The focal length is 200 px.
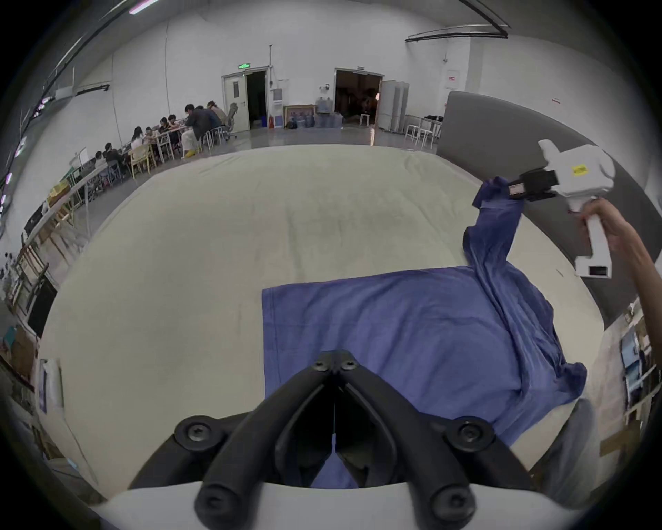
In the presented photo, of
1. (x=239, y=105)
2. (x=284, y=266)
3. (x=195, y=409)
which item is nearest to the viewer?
(x=195, y=409)

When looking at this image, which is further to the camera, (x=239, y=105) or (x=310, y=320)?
(x=239, y=105)

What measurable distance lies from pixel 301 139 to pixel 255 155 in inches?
142.21

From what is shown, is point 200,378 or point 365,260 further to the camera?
point 365,260

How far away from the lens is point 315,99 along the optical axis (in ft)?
15.668

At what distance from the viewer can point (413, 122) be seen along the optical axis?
4.810m

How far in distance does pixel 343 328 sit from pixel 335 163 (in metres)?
0.707

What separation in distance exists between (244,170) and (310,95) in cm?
638.9

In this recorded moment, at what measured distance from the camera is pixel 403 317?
0.272 meters

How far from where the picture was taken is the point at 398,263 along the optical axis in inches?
13.76

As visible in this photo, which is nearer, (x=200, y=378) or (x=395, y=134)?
(x=200, y=378)

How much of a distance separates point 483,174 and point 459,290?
95.7 cm

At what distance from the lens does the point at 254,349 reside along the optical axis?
9.12 inches

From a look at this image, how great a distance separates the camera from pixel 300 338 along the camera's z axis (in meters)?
0.247

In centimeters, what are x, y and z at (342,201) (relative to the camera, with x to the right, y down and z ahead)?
(3.0, -17.1, 50.2)

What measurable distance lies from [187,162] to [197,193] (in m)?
3.776

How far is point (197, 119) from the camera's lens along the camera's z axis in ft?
8.659

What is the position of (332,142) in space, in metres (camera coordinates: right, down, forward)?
(0.027, -2.594, 3.609)

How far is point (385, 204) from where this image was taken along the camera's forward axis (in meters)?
0.508

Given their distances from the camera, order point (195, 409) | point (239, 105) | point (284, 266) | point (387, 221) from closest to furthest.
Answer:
1. point (195, 409)
2. point (284, 266)
3. point (387, 221)
4. point (239, 105)

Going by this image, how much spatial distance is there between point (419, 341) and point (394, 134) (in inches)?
262.40

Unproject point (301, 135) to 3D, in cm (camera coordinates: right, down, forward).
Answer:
(-71.9, -318.2, 410.1)

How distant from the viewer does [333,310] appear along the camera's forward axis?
0.913ft
